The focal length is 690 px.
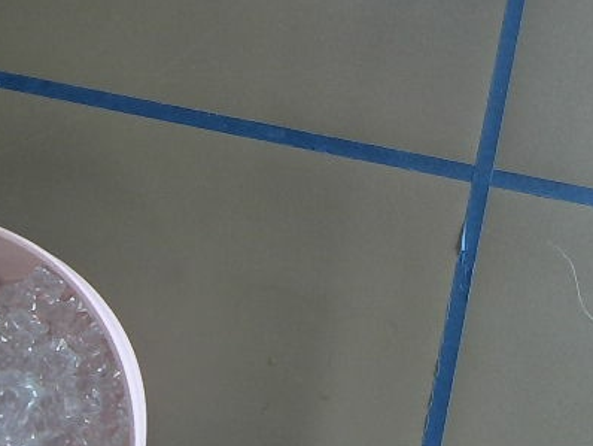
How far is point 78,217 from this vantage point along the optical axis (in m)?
0.405

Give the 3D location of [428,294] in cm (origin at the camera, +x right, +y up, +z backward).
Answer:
(7.4, -4.0, -38.4)

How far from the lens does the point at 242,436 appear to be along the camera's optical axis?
0.388 metres

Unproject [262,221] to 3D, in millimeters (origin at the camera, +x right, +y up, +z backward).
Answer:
(-19, 1, -396)

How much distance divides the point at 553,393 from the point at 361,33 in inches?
9.05

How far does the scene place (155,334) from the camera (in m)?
0.396

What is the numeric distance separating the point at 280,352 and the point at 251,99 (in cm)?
14.6

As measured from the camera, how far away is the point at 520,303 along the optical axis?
14.94 inches

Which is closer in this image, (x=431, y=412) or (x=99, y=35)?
(x=431, y=412)

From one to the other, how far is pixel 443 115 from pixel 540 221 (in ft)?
0.266

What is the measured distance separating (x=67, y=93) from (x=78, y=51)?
1.02 inches

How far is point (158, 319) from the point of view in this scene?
1.302ft

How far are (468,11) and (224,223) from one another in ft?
0.618

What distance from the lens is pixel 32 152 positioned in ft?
1.347

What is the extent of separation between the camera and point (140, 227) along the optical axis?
401 millimetres

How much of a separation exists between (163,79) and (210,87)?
29 millimetres

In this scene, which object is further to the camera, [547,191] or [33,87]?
[33,87]

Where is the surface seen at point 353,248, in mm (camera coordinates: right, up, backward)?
(33, -14, -390)

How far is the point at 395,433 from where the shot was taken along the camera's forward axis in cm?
38.1

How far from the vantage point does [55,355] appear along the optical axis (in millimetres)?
359
